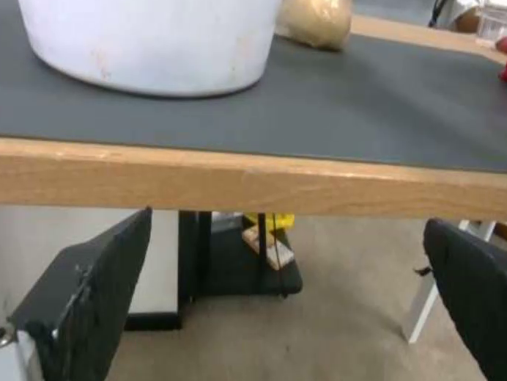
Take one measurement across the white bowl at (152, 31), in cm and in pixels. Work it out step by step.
True size ≈ 18.6 cm
Opposite edges: (26, 31), (274, 31)
Apparent size = 274 - 26 = 248 px
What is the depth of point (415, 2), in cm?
302.2
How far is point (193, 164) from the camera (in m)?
0.211
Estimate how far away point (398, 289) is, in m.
1.447
